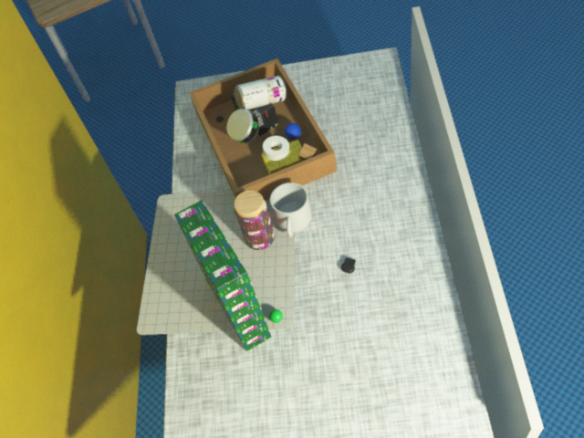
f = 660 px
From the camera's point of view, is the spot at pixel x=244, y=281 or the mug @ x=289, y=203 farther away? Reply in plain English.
Checking the mug @ x=289, y=203 against the spot at pixel x=244, y=281, the farther from the camera turns out to be the mug @ x=289, y=203.

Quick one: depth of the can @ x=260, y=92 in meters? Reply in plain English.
The can @ x=260, y=92 lies at roughly 1.68 metres from the camera.

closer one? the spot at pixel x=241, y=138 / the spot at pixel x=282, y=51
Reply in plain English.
The nearer to the camera, of the spot at pixel x=241, y=138 and the spot at pixel x=282, y=51, is the spot at pixel x=241, y=138.

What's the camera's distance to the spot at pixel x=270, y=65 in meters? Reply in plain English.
The picture puts the spot at pixel x=270, y=65 at a depth of 1.80 metres.

